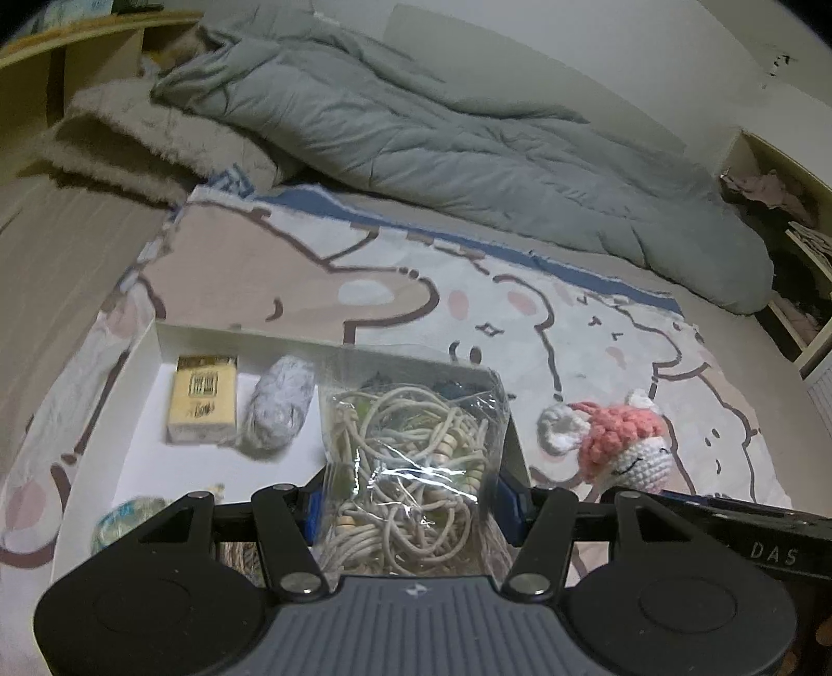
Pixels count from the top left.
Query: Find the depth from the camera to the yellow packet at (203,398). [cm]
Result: Its depth is about 26.5 cm.
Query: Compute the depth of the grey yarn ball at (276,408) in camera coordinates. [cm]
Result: 26.4 cm, roughly.
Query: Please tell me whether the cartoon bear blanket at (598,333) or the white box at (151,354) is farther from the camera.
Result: The cartoon bear blanket is further.
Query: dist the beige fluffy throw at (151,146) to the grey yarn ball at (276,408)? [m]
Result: That's roughly 0.483 m.
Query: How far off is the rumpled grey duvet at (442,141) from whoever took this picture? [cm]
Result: Its depth is about 64.6 cm.
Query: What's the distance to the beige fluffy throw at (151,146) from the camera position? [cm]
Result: Its depth is about 39.5 cm.
